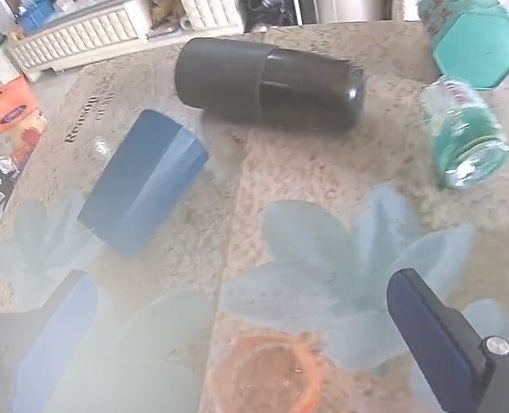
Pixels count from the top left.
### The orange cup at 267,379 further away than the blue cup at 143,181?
No.

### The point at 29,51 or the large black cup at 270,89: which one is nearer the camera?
The large black cup at 270,89.

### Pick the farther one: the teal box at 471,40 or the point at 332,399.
The teal box at 471,40.

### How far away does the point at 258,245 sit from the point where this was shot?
~279 millimetres.

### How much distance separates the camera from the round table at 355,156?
~300 millimetres.

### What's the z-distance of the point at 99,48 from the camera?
~1878 millimetres.

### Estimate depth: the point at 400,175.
~280 millimetres.

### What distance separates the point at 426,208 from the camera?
~259 millimetres.

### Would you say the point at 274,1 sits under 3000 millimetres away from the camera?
Yes.

